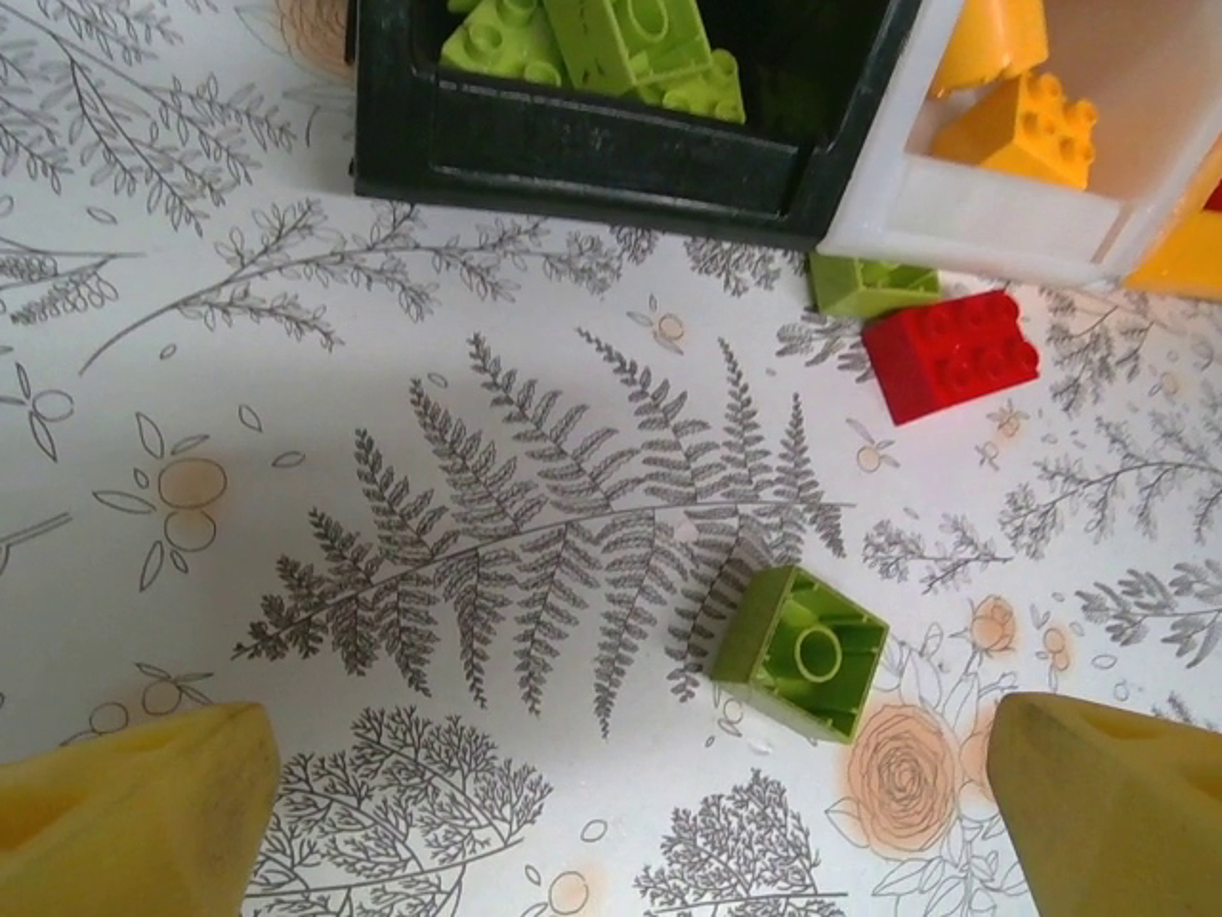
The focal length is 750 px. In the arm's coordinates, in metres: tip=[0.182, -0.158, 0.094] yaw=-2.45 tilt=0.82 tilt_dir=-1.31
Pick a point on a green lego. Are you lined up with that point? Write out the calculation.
Green lego: pixel (802, 652)
Spot straight below the gripper: (481, 705)
Error right in the image ≈ 0.076 m
Error up in the image ≈ 0.011 m
Image right, in the arm's axes = (cos(yaw), sin(yaw)) = (cos(-2.45), sin(-2.45)) = (-0.770, -0.638)
Image up, in the arm's axes = (-sin(yaw), cos(yaw)) = (0.638, -0.770)
Move = error right · image right + error up · image up = 0.076 · (-0.770, -0.638) + 0.011 · (0.638, -0.770) = (-0.052, -0.057) m
Goal = tip + move = (0.182, -0.158) + (-0.052, -0.057) = (0.130, -0.215) m
Distance to move = √((-0.052)² + (-0.057)²) = 0.077 m
Lined up (within 0.02 m)? 0.077 ≥ 0.02, so no
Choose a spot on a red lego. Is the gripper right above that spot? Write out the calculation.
Red lego: pixel (951, 354)
Spot straight below the gripper: (481, 705)
Error right in the image ≈ 0.134 m
Error up in the image ≈ 0.097 m
Image right, in the arm's axes = (cos(yaw), sin(yaw)) = (cos(-2.45), sin(-2.45)) = (-0.770, -0.638)
Image up, in the arm's axes = (-sin(yaw), cos(yaw)) = (0.638, -0.770)
Move = error right · image right + error up · image up = 0.134 · (-0.770, -0.638) + 0.097 · (0.638, -0.770) = (-0.041, -0.160) m
Goal = tip + move = (0.182, -0.158) + (-0.041, -0.160) = (0.141, -0.318) m
Distance to move = √((-0.041)² + (-0.160)²) = 0.165 m
Lined up (within 0.02 m)? 0.165 ≥ 0.02, so no
